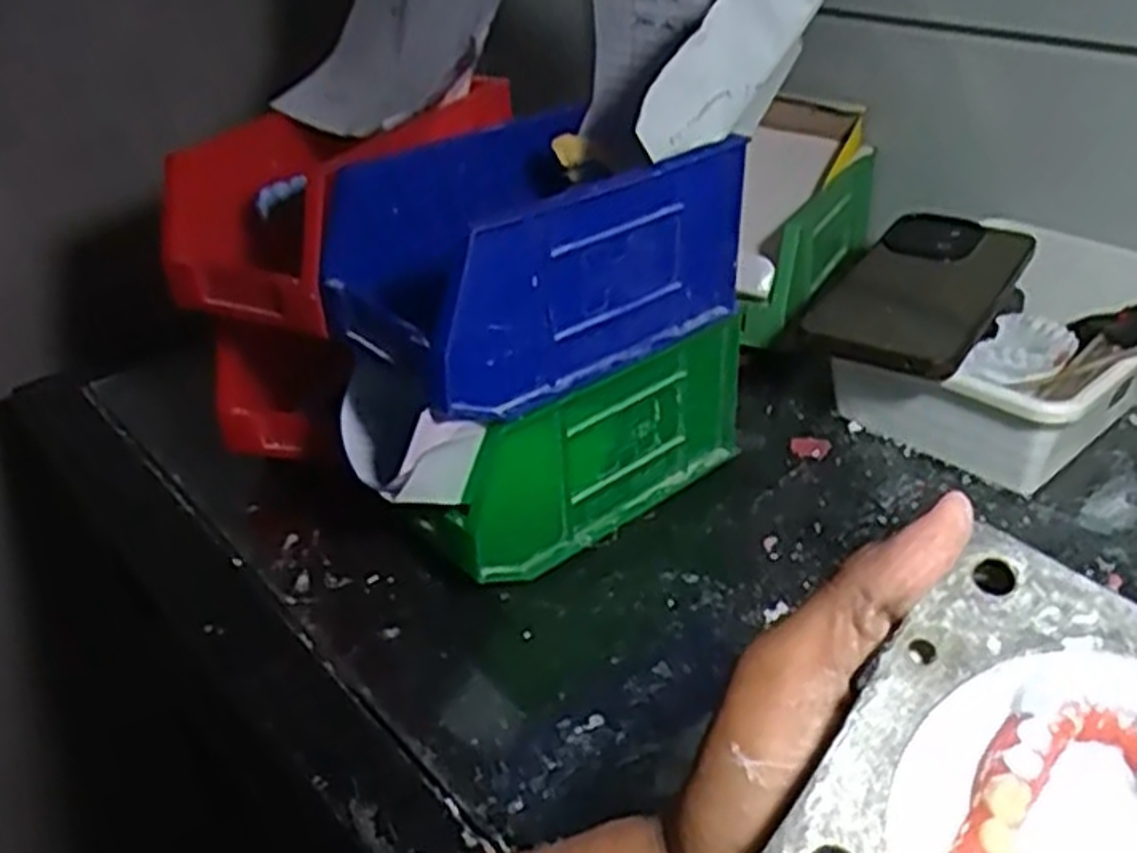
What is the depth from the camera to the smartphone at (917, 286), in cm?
53.9
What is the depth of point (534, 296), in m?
0.41
